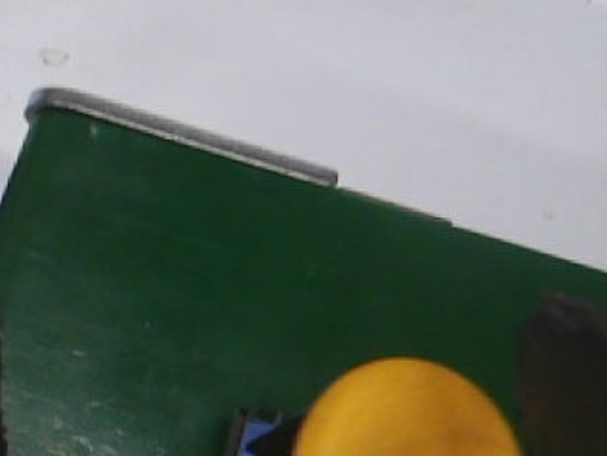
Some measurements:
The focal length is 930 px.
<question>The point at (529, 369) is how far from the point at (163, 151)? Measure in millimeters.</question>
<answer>137 millimeters</answer>
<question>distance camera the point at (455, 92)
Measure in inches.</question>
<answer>13.5 inches</answer>
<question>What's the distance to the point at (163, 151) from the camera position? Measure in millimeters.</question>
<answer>231 millimeters</answer>
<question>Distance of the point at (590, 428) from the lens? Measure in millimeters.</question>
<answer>100 millimeters</answer>
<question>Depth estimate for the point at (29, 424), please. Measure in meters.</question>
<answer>0.203 meters</answer>
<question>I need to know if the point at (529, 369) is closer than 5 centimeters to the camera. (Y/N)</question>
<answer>N</answer>
